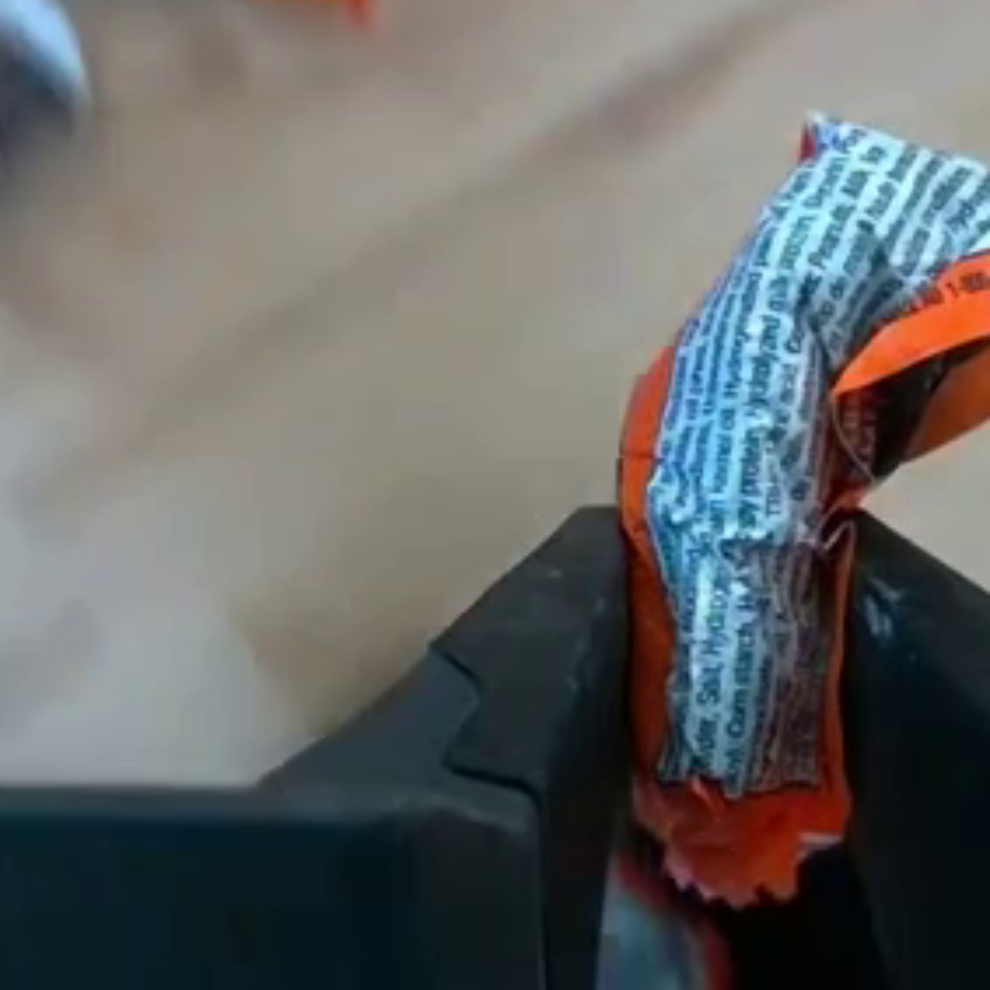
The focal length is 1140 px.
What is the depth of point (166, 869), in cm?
3.5
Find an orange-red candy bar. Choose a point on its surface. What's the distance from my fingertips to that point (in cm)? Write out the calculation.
Where the fingertips would meet: pixel (732, 568), depth ≈ 11.0 cm
Orange-red candy bar: pixel (795, 501), depth ≈ 8.9 cm
Ahead = object depth − fingertip depth = 8.9 − 11.0 = -2.1 cm
Right of the fingertips ≈ 0.3 cm
Down from the fingertips ≈ -0.9 cm
Total distance = √(ahead² + right² + down²) = √((-2.1)² + 0.3² + (-0.9)²) = 2.3 cm
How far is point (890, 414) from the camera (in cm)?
9.4
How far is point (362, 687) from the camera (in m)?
0.277
